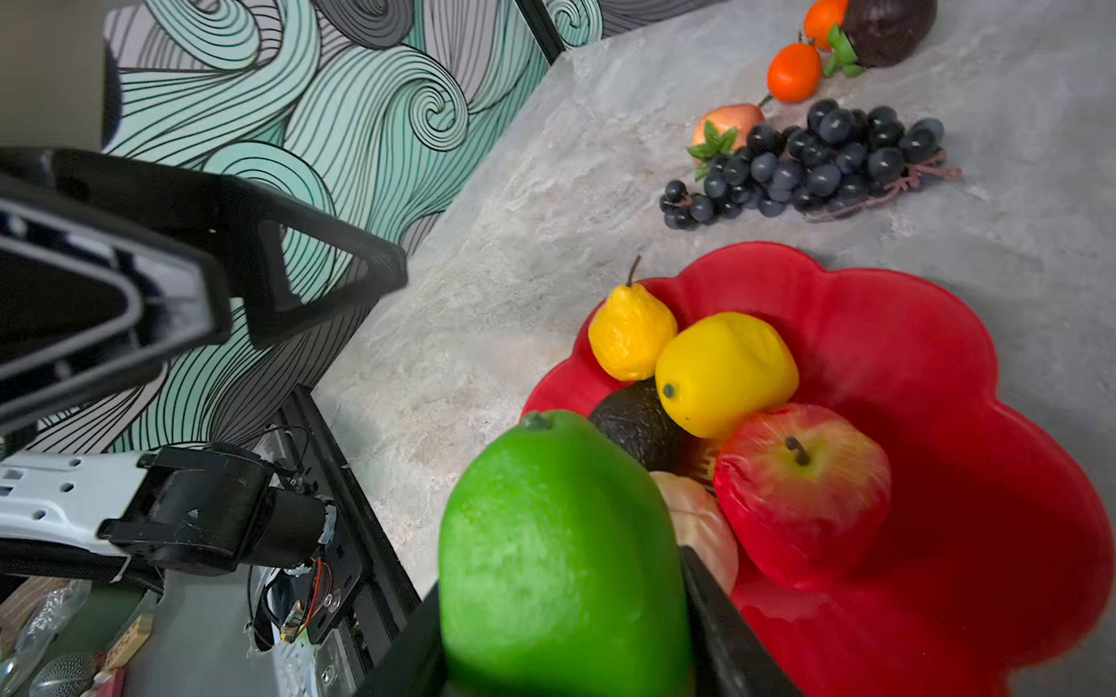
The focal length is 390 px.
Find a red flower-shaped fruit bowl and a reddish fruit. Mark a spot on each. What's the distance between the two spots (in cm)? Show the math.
Red flower-shaped fruit bowl: pixel (978, 586), depth ≈ 14.3 cm
Reddish fruit: pixel (804, 475), depth ≈ 15.5 cm
Difference in the image plane ≈ 6.6 cm
Depth difference = 15.5 - 14.3 = 1.2 cm
Distance = √(difference in the image plane² + depth difference²) = √(6.6² + 1.2²) = 6.7 cm
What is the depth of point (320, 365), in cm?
65.1
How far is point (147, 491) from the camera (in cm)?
29.0
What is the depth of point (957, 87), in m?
0.279
